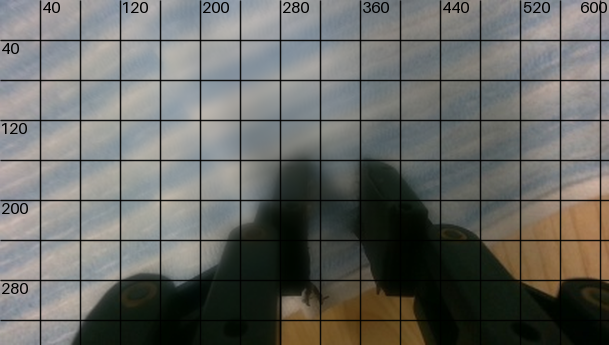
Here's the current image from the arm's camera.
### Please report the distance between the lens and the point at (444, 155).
12.6 centimetres

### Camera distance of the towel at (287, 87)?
12.4 centimetres

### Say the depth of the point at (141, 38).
12.0 centimetres

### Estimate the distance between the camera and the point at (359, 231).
11.6 centimetres

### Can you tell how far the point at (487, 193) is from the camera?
12.6 centimetres

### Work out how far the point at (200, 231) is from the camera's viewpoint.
13.4 centimetres

